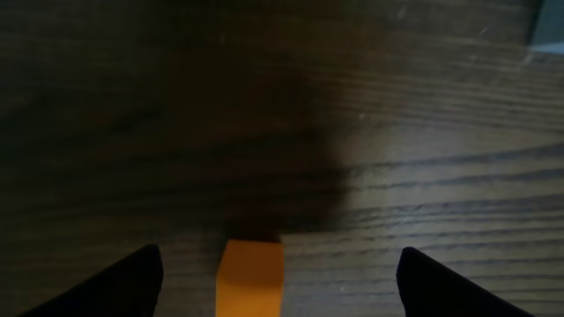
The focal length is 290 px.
How far does the orange cube sit to either side of the jaws, in inches? Digits only. Count left as positive.
=> 0.4
How far in the gripper's pointing direction does the orange cube lie beyond the fingertips, in inches? Digits only.
=> 0.2
From the hand camera, give the orange cube's vertical offset from the gripper centerline. Give it in inches. Digits only. Positive means down.
=> 0.5
